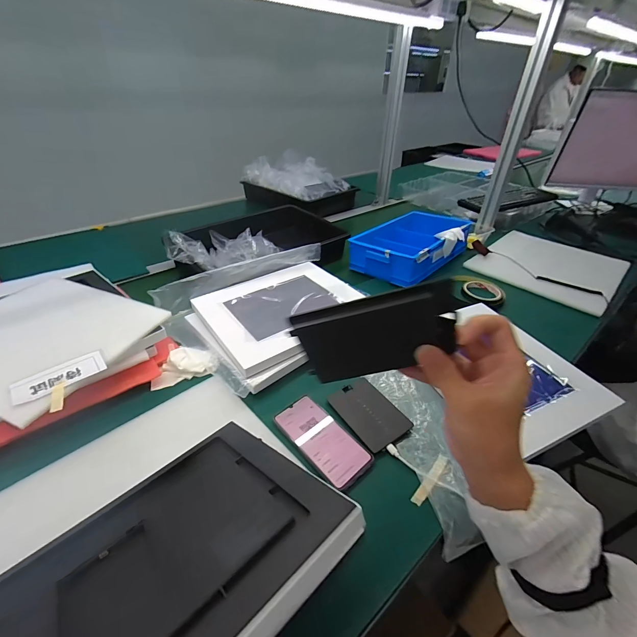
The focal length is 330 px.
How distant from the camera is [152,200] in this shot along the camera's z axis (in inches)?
53.61

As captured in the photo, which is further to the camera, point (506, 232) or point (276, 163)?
point (276, 163)

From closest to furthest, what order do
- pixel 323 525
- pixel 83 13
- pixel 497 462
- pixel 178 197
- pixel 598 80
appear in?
1. pixel 497 462
2. pixel 323 525
3. pixel 83 13
4. pixel 178 197
5. pixel 598 80

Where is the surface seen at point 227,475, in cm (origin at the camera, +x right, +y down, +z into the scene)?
(-10.0, 17.2, 35.6)

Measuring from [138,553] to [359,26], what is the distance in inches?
54.44

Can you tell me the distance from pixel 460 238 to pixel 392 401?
0.528 metres

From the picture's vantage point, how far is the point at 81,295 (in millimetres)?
614

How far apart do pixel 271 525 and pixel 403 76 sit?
1262 mm

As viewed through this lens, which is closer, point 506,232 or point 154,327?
point 154,327

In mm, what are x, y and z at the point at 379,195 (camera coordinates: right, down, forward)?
(238, -479, 1268)

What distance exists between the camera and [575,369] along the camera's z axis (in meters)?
0.569

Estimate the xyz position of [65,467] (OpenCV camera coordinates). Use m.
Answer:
(-0.337, 0.199, 0.433)

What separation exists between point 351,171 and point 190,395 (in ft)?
3.577

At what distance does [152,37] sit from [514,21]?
1.167 m

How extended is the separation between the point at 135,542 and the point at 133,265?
4.593 ft

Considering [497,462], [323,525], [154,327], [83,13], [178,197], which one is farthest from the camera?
[178,197]

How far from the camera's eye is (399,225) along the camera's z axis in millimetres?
1006

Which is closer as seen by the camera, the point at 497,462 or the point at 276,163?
the point at 497,462

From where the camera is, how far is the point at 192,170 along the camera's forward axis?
52.50 inches

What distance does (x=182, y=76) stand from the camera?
116.4 centimetres

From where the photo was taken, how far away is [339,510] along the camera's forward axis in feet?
0.913

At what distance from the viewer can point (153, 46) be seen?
108.8 cm

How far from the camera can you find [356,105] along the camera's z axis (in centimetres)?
116.8
